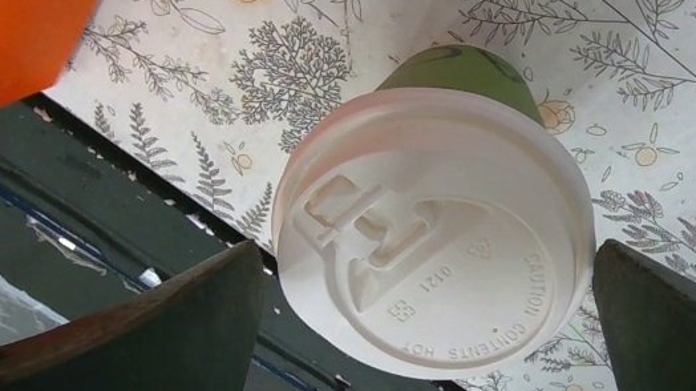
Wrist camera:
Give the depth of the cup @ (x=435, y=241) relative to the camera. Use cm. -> 14.6 cm from the camera.
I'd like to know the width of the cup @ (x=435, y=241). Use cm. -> roughly 8.5 cm
